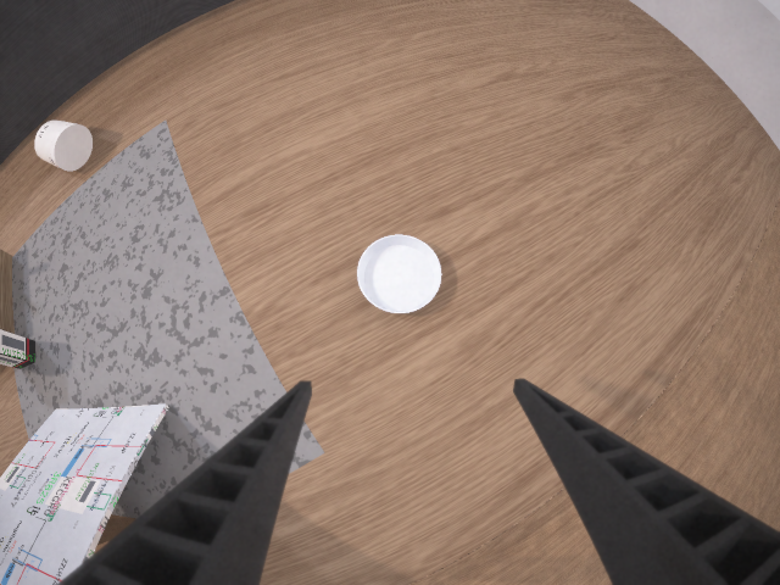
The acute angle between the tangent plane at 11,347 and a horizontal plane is 90 degrees.
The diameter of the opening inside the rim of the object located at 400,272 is 58 millimetres.
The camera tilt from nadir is 18 degrees.
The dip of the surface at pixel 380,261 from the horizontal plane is 0 degrees.
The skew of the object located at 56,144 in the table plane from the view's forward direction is 67 degrees.
